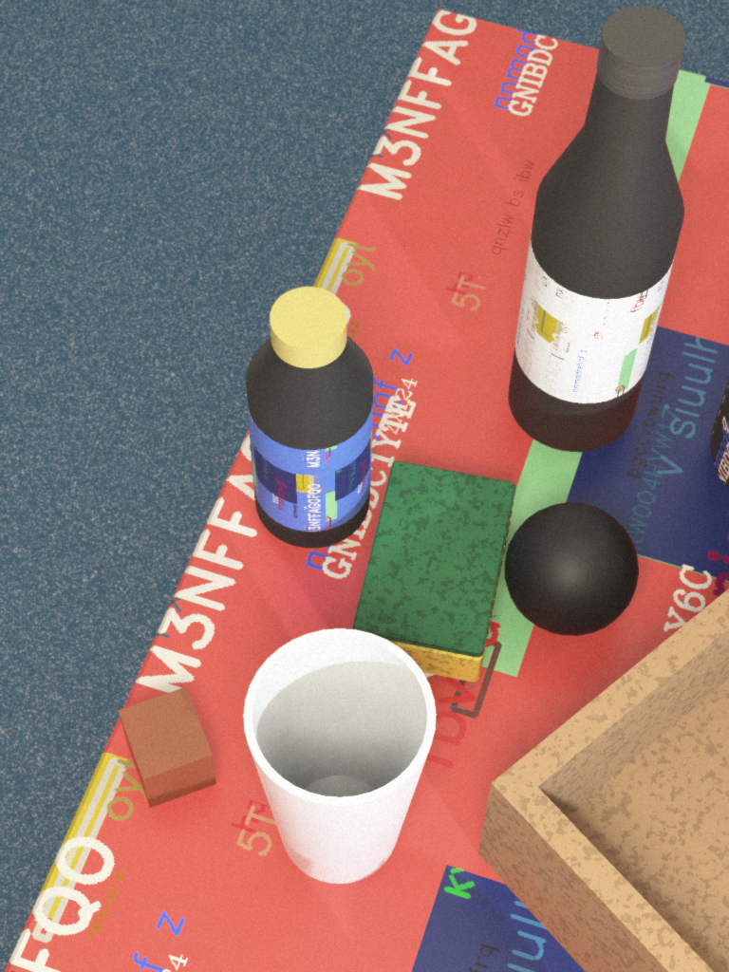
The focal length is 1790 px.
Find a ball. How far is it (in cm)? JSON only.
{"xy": [571, 569], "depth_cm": 73.0}
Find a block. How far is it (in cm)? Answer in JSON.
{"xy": [168, 747], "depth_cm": 71.2}
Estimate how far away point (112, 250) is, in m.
1.769
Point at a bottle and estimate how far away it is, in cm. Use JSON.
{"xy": [310, 422], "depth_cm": 71.3}
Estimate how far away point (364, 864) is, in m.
0.694
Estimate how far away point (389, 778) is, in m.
0.712
